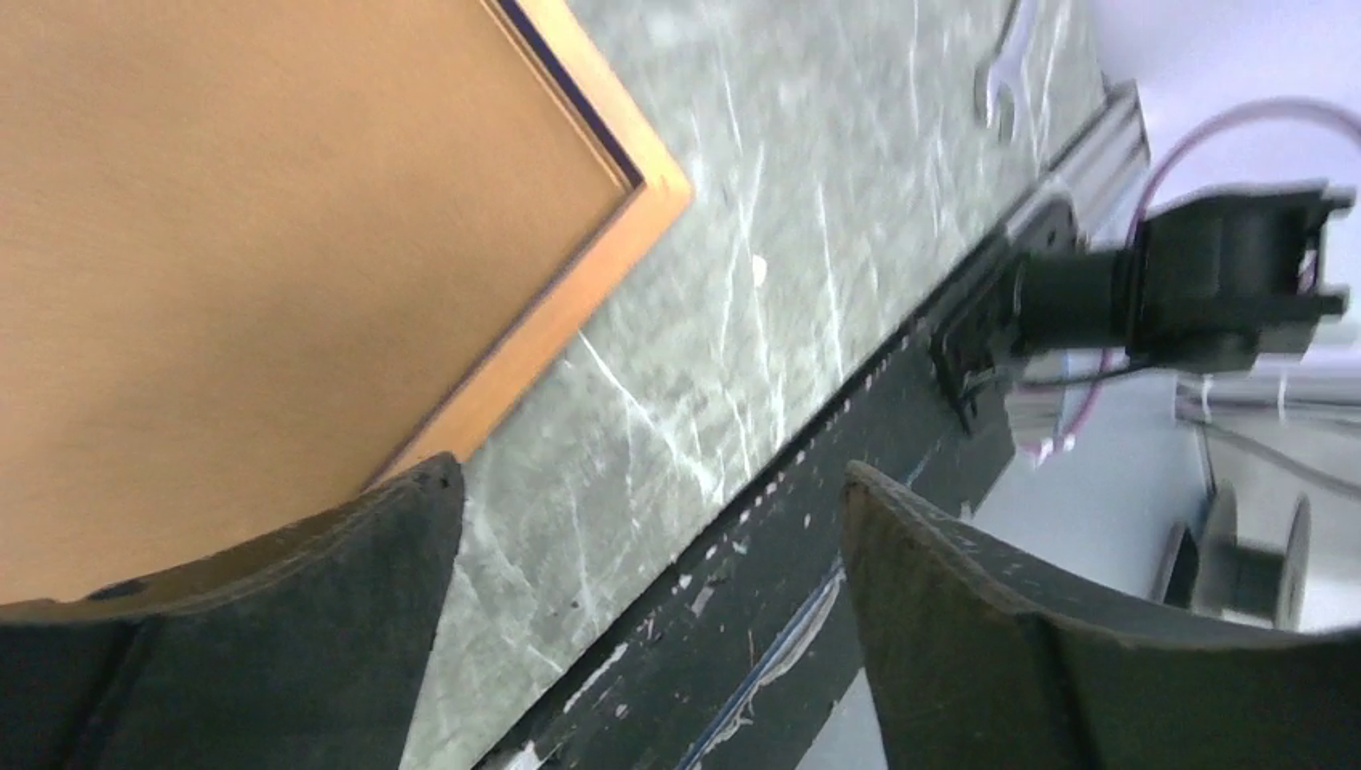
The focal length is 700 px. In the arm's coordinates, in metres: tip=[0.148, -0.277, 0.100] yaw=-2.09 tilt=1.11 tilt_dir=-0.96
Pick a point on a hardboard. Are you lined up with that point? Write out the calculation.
Hardboard: at (241, 241)
Going straight down, the gripper lands at: (480, 454)
Gap right in the image ≈ -0.067 m
Gap up in the image ≈ 0.054 m
Image right, in the arm's axes = (cos(yaw), sin(yaw)) = (cos(-2.09), sin(-2.09)) = (-0.496, -0.868)
Image up, in the arm's axes = (-sin(yaw), cos(yaw)) = (0.868, -0.496)
Move = gap right × image right + gap up × image up = -0.067 × (-0.496, -0.868) + 0.054 × (0.868, -0.496) = (0.080, 0.031) m
Target = tip + move = (0.148, -0.277) + (0.080, 0.031) = (0.228, -0.246) m
Distance to move = √(0.080² + 0.031²) = 0.086 m
Lined up (within 0.02 m)? 0.086 ≥ 0.02, so no
